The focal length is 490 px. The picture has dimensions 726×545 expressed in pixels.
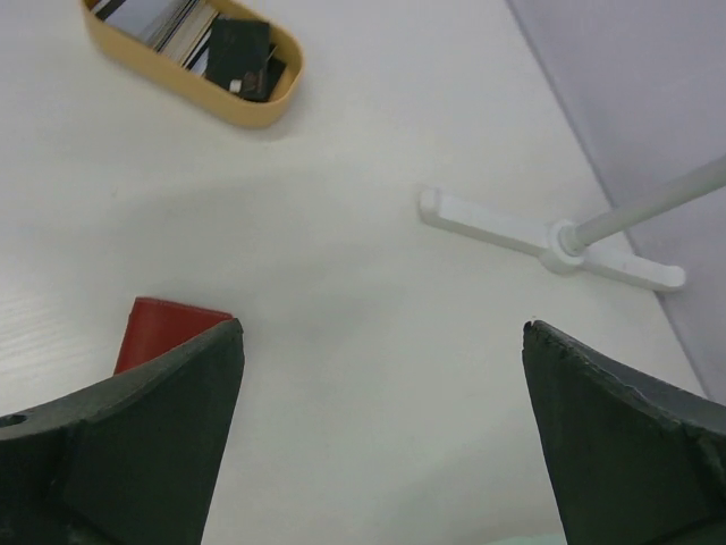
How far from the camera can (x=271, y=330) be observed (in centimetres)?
42.2

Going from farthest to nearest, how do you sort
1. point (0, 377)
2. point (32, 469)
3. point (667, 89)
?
point (667, 89) > point (0, 377) > point (32, 469)

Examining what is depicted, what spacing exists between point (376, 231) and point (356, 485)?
0.767 feet

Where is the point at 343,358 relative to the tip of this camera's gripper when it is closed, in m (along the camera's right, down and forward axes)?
(-0.023, 0.059, 0.287)

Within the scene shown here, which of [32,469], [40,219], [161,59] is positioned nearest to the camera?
[32,469]

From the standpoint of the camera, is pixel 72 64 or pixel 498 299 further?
pixel 498 299

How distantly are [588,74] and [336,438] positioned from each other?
0.568m

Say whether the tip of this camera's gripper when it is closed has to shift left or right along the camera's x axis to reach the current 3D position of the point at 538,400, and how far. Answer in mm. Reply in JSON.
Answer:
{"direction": "right", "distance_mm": 42}

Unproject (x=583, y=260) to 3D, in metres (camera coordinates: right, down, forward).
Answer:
(0.252, -0.014, 0.545)

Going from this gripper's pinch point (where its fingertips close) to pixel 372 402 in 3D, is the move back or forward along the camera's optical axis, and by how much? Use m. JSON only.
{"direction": "forward", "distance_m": 0.282}

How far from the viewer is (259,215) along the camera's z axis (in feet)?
1.485

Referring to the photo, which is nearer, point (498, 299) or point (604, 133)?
point (498, 299)

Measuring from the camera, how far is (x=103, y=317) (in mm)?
382

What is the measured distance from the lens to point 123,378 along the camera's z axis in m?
0.100

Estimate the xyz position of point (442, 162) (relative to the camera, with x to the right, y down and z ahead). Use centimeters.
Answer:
(9.1, -12.3, 55.0)

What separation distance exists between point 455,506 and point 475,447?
5.5 centimetres

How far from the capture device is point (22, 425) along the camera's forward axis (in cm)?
7.5

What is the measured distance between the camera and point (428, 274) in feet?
1.624

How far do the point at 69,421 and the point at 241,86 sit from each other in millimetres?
421

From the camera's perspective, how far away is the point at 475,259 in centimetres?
52.2

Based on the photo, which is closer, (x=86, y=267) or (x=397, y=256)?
(x=86, y=267)

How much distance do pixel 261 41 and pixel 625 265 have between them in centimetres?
47.6

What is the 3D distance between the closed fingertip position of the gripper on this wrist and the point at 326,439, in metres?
0.288

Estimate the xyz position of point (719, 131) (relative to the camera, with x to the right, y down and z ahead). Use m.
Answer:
(0.397, -0.157, 0.522)

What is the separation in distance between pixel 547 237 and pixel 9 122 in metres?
0.515

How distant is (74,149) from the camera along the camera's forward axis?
0.414 meters

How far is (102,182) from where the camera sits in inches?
16.29
